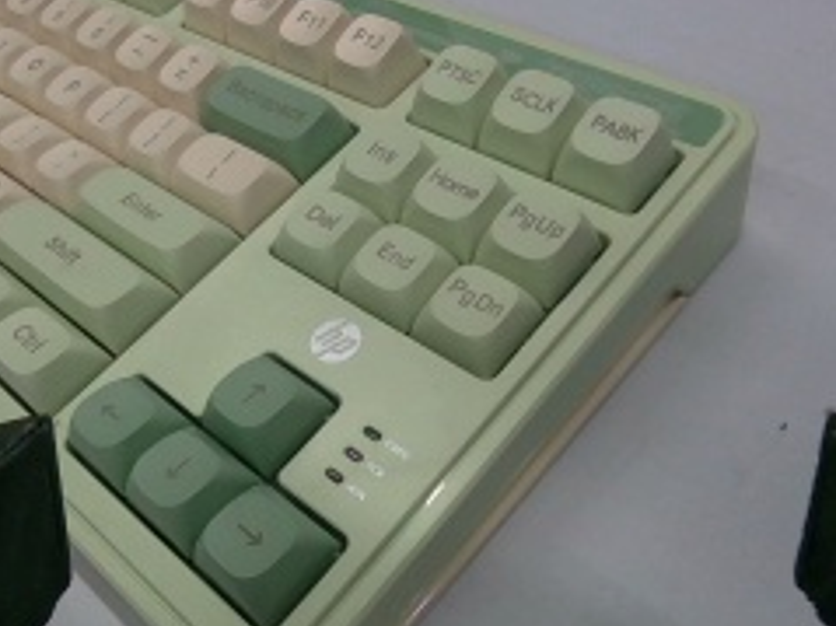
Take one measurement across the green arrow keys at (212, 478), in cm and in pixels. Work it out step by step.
Real size ≈ 3.5 cm
Edges: (162, 532), (305, 383)
Apparent size = √((305 - 162)² + (532 - 383)²) = 207 px
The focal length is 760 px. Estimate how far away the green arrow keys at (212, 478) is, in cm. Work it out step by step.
Depth = focal length · real size / apparent size = 760 · 3.5 / 207 = 12.9 cm
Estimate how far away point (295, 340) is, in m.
0.147
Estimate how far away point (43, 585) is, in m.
0.084
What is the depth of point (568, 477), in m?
0.148
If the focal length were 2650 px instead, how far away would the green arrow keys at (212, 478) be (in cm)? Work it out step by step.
Depth = focal length · real size / apparent size = 2650 · 3.5 / 207 = 44.8 cm
